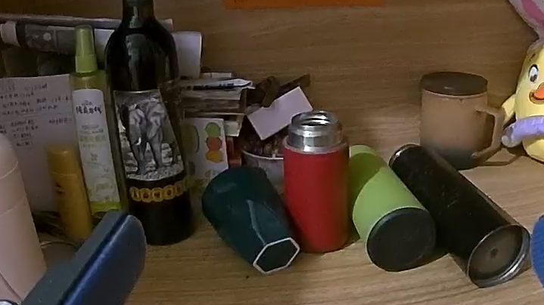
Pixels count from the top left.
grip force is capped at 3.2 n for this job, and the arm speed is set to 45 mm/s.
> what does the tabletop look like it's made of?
light wood or wood laminate
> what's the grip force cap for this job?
the grip force is capped at 3.2 n.
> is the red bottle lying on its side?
no, the red bottle is standing upright.
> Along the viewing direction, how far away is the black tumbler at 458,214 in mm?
390
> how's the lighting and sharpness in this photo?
dim lighting, a bit soft and grainy
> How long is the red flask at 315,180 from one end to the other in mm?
137
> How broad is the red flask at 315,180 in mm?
59
